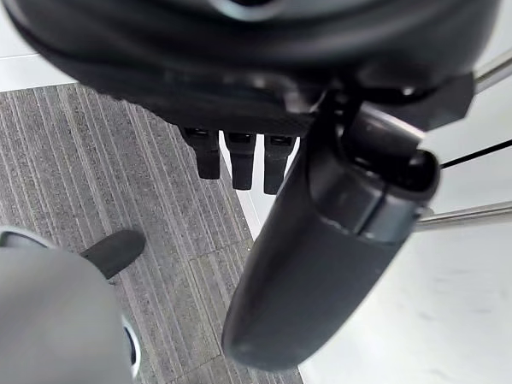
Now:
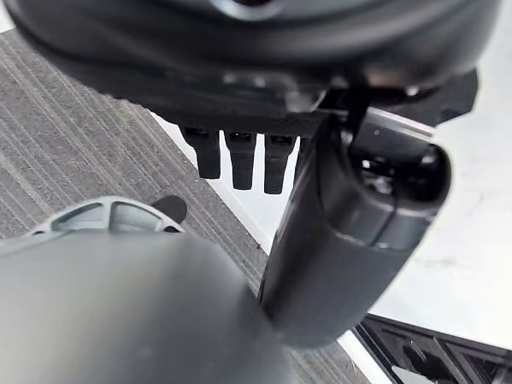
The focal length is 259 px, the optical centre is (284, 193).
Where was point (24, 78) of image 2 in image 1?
[138, 118]
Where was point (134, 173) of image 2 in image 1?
[197, 228]
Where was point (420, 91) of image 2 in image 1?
on the gripper
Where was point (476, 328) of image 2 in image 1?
out of view
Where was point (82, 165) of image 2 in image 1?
[157, 209]
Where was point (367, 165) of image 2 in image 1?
moved
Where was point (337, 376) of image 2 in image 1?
out of view
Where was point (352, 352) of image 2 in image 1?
out of view
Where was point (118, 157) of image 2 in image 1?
[189, 209]
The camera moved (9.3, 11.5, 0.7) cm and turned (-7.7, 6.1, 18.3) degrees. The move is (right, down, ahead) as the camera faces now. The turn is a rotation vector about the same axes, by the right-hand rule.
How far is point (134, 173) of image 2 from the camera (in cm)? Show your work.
In image 1: (197, 228)
Lens distortion: small
Corrected for the turn = (197, 228) rotated by (7.7, -6.1, -18.3) degrees = (178, 225)
Disparity in y = 225 - 173 = 52 px
Pixels from centre = 225 - 193 = 32 px
Depth = (focal length * move down - pixels from centre * move ahead) / disparity = (259 * 11.5 - 32 * 0.7) / 52 = (2978.5 - 22.4) / 52 = 2956.1 / 52 = 56.8 cm
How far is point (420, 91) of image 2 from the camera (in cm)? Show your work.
In image 1: it moves with the camera, so can't triangulate
Depth ≈ 5.0 cm
